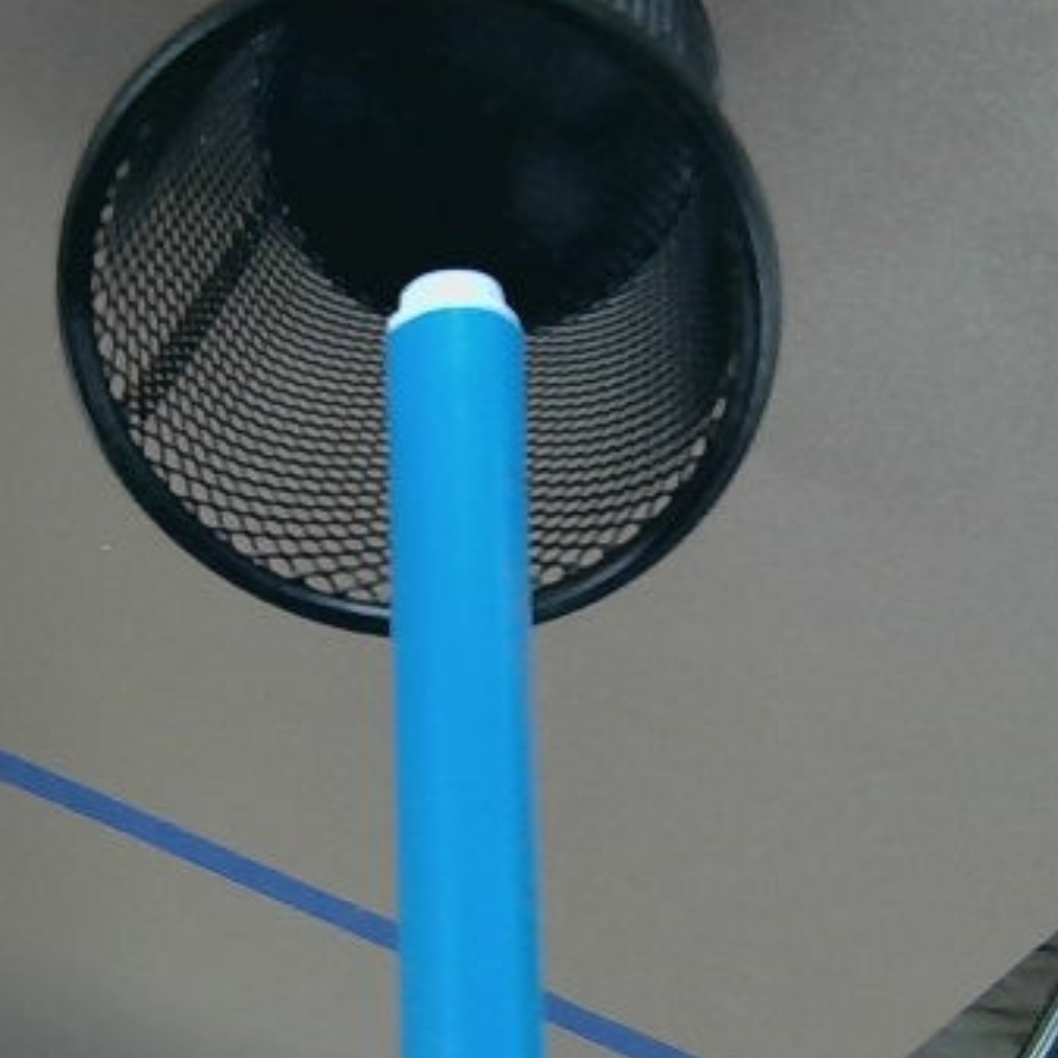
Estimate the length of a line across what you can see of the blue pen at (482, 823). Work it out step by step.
Physical span ≈ 1.3 cm
Opposite edges: (397, 827), (535, 822)
Span in the image = √((535 − 397)² + (827 − 822)²) = 138 px
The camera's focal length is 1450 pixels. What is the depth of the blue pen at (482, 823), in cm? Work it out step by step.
Distance = focal length × physical span ÷ span in the image = 1450 × 1.3 ÷ 138 = 13.7 cm
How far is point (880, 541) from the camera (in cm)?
28.2
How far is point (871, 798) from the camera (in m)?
0.32
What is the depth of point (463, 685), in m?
0.14
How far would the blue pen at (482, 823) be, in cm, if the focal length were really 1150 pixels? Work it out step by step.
Distance = focal length × physical span ÷ span in the image = 1150 × 1.3 ÷ 138 = 10.8 cm
